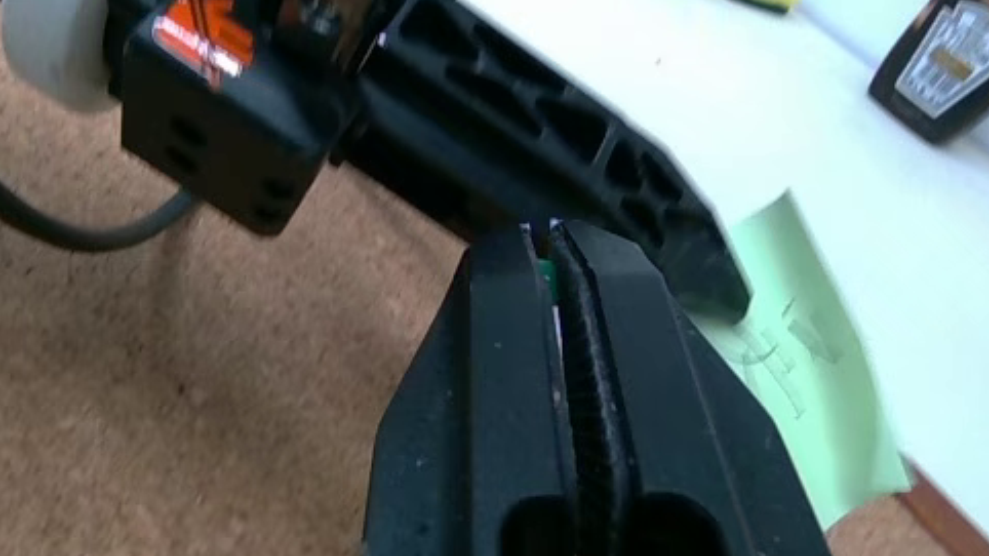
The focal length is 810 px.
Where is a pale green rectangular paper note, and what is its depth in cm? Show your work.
Pixel: (795, 351)
Edge pixels: (731, 232), (863, 503)
Size in pixels = sqrt((863 - 731)**2 + (503 - 232)**2) = 301 px
Real size ~ 5.2 cm
Distance = focal length * real size / size in pixels = 810 * 5.2 / 301 = 14.0 cm
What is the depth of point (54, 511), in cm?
14.7
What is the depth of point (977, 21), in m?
0.514
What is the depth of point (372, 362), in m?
0.203
